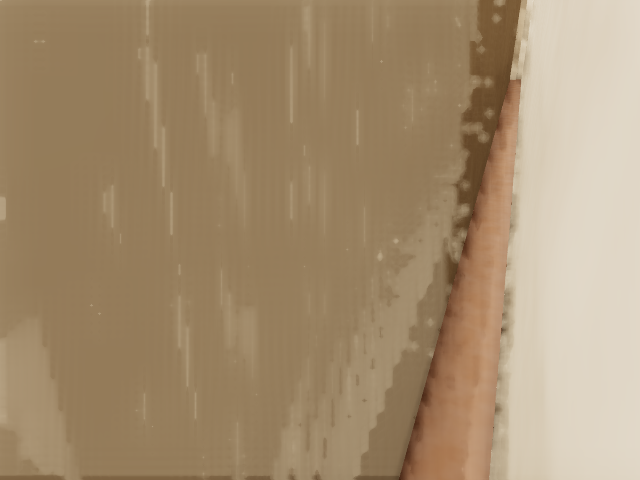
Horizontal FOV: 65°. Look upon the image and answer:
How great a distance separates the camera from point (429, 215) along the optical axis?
0.517m

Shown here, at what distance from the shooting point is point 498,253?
46.21 inches

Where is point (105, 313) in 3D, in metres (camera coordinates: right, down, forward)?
(-0.039, 0.014, 0.093)

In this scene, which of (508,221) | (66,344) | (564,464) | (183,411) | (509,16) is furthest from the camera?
(509,16)

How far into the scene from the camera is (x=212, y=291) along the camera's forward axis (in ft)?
0.419

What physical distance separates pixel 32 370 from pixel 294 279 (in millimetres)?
108

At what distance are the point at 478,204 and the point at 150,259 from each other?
58.09 inches

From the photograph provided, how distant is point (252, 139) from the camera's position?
13.6 centimetres

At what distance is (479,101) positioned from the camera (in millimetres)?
1009

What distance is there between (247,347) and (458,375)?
0.684 metres

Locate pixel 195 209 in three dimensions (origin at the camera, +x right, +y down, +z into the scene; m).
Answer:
(-0.028, -0.007, 0.115)

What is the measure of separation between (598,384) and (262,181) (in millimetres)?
116

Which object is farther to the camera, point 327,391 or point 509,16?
point 509,16

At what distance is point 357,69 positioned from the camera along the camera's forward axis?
8.52 inches

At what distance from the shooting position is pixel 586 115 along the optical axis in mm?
255

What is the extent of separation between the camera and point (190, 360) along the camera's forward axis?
0.402ft

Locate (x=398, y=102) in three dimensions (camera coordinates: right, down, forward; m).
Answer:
(0.047, -0.082, 0.302)

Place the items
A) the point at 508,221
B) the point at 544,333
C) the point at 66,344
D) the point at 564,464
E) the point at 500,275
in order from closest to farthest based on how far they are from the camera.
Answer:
the point at 66,344 → the point at 564,464 → the point at 544,333 → the point at 500,275 → the point at 508,221

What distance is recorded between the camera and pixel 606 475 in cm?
12.8

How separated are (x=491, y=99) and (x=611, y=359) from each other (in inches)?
59.98

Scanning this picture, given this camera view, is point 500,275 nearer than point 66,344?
No

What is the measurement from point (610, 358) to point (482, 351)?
0.726 meters

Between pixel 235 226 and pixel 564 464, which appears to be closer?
pixel 235 226
